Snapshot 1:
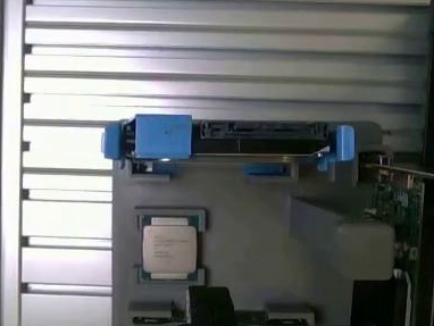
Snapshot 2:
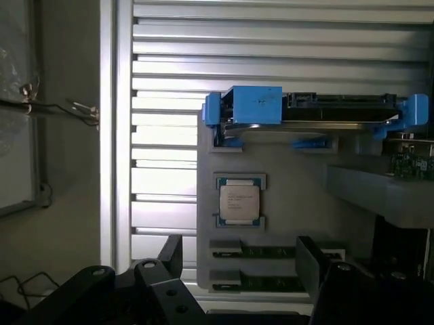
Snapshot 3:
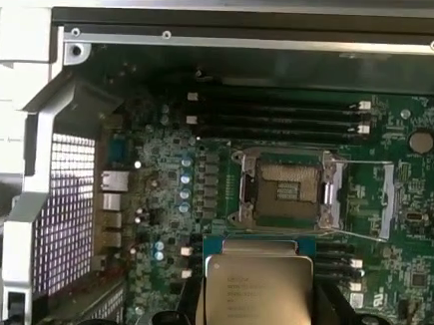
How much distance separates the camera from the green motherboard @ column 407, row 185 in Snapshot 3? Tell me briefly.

Estimated at 34.5 centimetres.

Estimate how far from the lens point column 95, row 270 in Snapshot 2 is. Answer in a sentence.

I'd say 9.9 centimetres.

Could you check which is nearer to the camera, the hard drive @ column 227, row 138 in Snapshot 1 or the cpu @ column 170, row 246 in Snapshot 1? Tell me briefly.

Should be the hard drive.

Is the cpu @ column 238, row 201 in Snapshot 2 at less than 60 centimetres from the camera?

yes

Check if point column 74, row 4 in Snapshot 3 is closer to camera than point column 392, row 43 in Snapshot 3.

no

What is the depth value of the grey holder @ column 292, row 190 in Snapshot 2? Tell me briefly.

29.9 centimetres or so.

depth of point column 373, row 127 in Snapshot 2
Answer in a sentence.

Point column 373, row 127 in Snapshot 2 sits about 16.2 centimetres away.

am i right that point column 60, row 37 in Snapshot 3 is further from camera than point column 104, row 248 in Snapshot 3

no

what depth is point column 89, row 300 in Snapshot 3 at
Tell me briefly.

Close to 30.1 centimetres.

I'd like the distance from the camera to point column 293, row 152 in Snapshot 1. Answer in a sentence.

Point column 293, row 152 in Snapshot 1 sits about 21.8 centimetres away.

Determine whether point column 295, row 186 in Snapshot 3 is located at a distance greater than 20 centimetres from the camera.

yes

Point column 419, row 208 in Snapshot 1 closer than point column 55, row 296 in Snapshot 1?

yes

